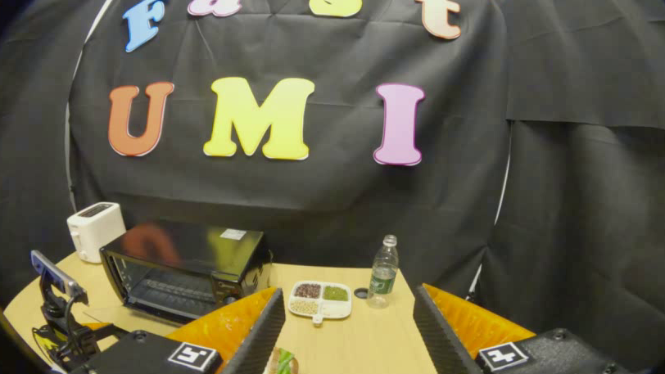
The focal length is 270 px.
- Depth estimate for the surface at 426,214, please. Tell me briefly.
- Its depth is about 33.6 inches.
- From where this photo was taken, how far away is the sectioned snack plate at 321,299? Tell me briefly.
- Roughly 24.3 inches.
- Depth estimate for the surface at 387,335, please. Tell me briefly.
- Its depth is about 19.9 inches.
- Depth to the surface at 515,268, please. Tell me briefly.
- Looks like 28.0 inches.
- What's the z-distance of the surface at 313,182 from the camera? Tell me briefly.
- The surface at 313,182 sits about 32.3 inches away.
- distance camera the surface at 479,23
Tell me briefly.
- That's 28.2 inches.
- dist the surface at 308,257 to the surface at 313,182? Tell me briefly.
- Close to 11.4 inches.
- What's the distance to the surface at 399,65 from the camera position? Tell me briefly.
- Maybe 30.2 inches.
